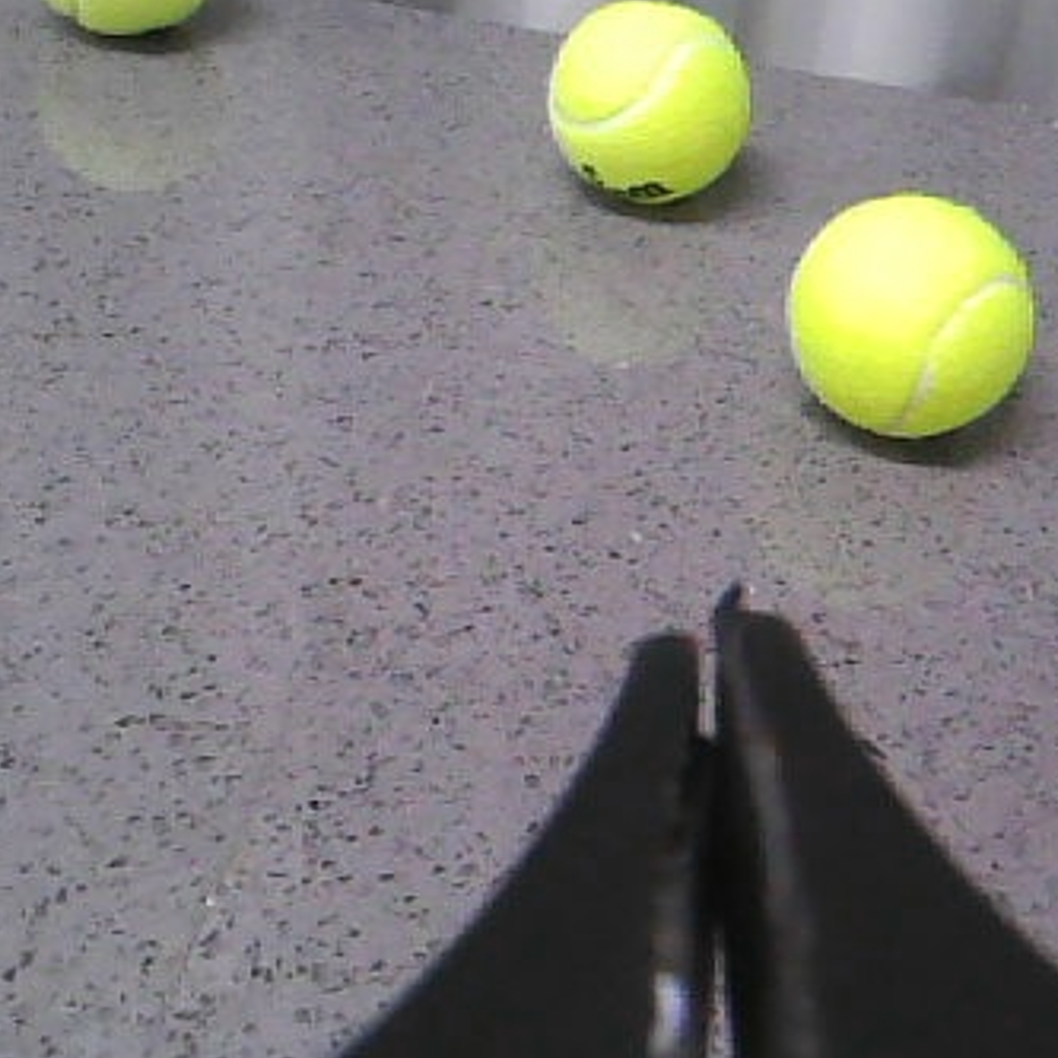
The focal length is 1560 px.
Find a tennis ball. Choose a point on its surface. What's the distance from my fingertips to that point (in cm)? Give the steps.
Where the fingertips would meet: at (729, 742), depth ≈ 11.7 cm
Tennis ball: at (913, 309), depth ≈ 40.1 cm
Forward = object depth - fingertip depth = 40.1 - 11.7 = 28.4 cm
Right of the fingertips ≈ 5.5 cm
Down from the fingertips ≈ -3.3 cm
Straight-line distance = √(forward² + right² + down²) = √(28.4² + 5.5² + (-3.3)²) = 29.1 cm
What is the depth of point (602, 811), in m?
0.086
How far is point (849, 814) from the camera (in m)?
0.086
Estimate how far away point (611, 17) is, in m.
0.512
